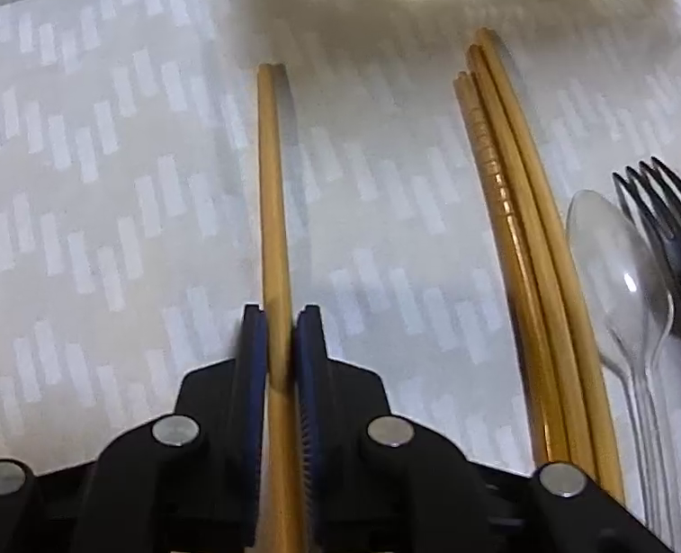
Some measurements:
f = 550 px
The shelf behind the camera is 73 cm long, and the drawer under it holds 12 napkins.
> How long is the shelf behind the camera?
The shelf behind the camera is 73 cm long.
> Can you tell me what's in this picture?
A black gripper is holding a chopstick over a pale patterned surface, with more chopsticks, a spoon and a fork lying to the right.
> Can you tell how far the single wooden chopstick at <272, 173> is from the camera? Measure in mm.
about 134 mm
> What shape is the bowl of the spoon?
The bowl of the spoon is oval.
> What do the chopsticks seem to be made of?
They seem to be made of wood or bamboo.
